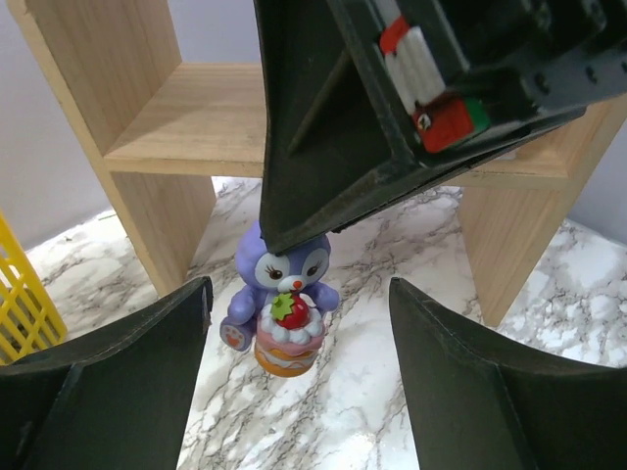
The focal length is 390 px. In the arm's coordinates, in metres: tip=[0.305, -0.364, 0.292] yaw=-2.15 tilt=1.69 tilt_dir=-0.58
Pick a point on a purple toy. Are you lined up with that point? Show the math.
Purple toy: pixel (282, 274)
Where the gripper would land if lowered vertically: (299, 288)
Offset right in the image ≈ -0.005 m
Offset up in the image ≈ -0.005 m (as if seen from straight overhead; perspective puts the point's pixel above the landing spot)
Image right, in the arm's axes = (cos(yaw), sin(yaw)) = (cos(-2.15), sin(-2.15)) = (-0.547, -0.837)
Image up, in the arm's axes = (-sin(yaw), cos(yaw)) = (0.837, -0.547)
Move = offset right · image right + offset up · image up = -0.005 · (-0.547, -0.837) + (-0.005) · (0.837, -0.547) = (-0.001, 0.007) m
Target = tip + move = (0.305, -0.364) + (-0.001, 0.007) = (0.304, -0.357) m
Length of the move = √((-0.001)² + 0.007²) = 0.007 m
Lined up (within 0.02 m)? 0.007 < 0.02, so yes
